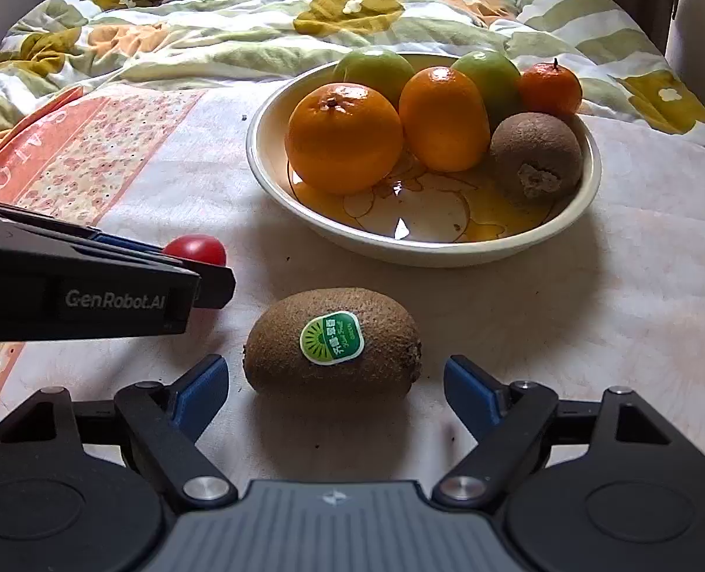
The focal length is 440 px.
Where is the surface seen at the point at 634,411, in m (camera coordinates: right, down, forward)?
(0.062, 0.028, 0.078)

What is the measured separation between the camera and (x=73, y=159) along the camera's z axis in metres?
0.29

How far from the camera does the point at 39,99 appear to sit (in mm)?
753

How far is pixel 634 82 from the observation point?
2.251 ft

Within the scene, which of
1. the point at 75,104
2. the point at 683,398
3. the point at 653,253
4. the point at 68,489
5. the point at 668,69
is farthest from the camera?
the point at 668,69

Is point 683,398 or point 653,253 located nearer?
point 683,398

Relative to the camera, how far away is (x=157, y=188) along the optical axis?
0.26 meters

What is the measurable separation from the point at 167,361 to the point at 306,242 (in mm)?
92

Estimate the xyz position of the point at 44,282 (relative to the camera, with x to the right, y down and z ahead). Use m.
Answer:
(-0.062, 0.000, 0.072)

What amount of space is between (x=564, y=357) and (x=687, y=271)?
11.0cm

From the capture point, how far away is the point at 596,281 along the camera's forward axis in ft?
0.65

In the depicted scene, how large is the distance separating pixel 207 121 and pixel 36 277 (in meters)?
0.27

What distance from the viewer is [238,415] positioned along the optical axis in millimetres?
167

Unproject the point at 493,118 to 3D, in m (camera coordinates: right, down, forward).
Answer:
(0.085, -0.098, 0.236)

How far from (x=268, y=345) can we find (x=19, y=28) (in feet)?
4.73

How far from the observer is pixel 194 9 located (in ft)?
3.33

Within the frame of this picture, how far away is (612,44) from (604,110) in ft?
1.12

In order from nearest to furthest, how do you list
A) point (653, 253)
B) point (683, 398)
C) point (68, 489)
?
point (68, 489) → point (683, 398) → point (653, 253)

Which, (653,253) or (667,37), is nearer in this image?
(653,253)

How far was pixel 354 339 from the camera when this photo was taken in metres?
0.14

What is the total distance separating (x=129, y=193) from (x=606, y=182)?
1.035 ft

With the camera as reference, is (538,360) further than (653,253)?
No

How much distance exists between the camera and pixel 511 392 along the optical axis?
0.326ft
